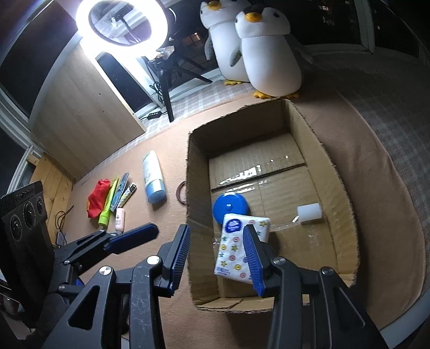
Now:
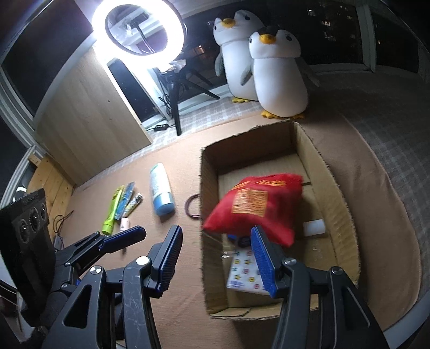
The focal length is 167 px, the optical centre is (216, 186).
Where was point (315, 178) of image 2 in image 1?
[310, 158]
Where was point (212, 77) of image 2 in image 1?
[205, 62]
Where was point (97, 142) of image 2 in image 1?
[92, 136]
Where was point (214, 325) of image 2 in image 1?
[206, 315]
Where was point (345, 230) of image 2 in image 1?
[343, 215]
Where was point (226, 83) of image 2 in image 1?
[217, 67]
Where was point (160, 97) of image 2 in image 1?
[151, 85]
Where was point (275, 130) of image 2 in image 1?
[266, 109]
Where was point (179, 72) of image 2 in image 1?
[168, 58]
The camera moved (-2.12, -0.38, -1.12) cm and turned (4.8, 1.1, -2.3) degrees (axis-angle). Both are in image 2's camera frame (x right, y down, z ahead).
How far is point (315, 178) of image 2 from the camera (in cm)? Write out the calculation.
In image 1: (310, 158)
Lens distortion: too large to triangulate
Depth: about 21.0 cm
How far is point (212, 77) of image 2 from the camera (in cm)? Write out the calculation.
In image 1: (205, 62)
Lens distortion: too large to triangulate
Depth: about 47.7 cm
